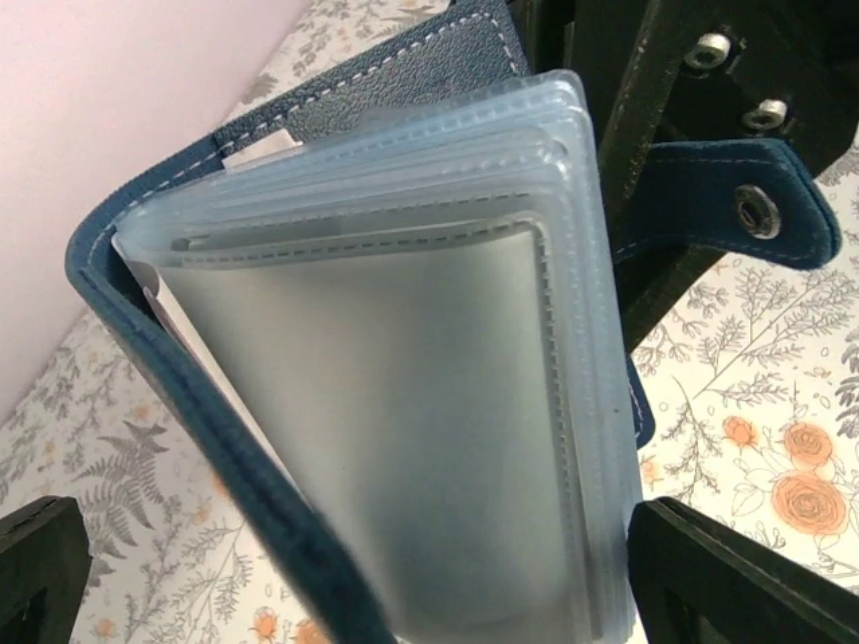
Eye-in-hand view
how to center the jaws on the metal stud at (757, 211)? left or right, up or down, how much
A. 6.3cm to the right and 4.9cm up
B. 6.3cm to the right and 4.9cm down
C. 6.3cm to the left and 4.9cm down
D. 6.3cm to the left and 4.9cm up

A

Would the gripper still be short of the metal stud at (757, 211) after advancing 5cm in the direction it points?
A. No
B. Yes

A

